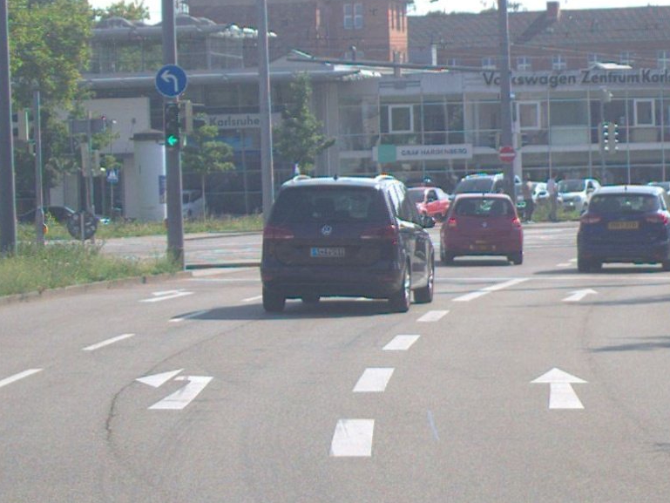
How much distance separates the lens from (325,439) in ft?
62.2

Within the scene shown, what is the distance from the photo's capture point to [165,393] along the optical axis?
76.3ft

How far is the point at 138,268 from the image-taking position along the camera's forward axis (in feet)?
156

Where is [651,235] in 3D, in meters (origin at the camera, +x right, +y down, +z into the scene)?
(5.77, -0.28, 54.36)

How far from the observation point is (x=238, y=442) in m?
18.8

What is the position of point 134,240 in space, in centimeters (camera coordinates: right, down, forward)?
(-350, -20, 5216)

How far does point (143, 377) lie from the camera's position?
989 inches

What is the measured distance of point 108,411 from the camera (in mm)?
21208

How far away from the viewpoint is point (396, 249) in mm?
37163

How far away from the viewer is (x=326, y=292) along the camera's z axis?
3785 cm

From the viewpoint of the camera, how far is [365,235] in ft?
122
